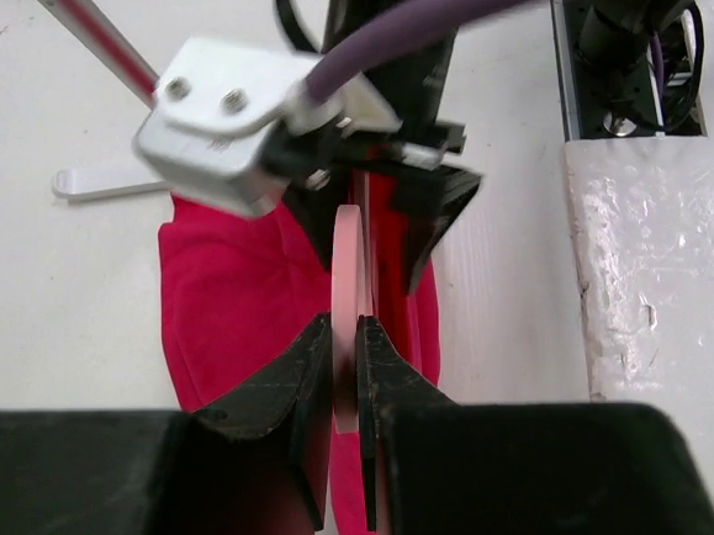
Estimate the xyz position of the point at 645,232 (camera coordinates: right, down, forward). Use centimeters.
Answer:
(26.3, -3.2, 43.3)

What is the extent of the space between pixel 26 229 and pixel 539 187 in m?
0.548

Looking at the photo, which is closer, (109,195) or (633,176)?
(633,176)

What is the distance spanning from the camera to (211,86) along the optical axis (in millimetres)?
135

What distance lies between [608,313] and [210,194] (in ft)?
1.268

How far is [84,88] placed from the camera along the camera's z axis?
577 mm

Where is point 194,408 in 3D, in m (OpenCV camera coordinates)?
(-0.149, 0.129, 0.440)

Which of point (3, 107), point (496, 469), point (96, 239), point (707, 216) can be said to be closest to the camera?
point (496, 469)

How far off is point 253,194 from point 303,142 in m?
0.021

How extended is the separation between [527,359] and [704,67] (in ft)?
1.126

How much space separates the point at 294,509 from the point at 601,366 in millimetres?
412

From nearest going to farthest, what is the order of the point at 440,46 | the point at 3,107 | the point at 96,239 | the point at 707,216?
the point at 440,46, the point at 707,216, the point at 96,239, the point at 3,107

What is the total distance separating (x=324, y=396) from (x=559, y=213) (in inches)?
16.10

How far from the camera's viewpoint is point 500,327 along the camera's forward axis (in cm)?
43.3

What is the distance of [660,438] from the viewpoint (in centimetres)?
3.2

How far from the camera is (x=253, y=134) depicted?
0.128m

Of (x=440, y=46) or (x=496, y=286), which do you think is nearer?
(x=440, y=46)

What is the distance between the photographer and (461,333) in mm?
436

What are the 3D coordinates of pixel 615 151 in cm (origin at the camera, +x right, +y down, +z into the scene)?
(24.8, -11.2, 45.6)

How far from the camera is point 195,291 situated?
46.9 cm

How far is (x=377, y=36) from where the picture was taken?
0.113 metres

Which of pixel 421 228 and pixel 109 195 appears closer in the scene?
pixel 421 228

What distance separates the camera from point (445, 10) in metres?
0.100
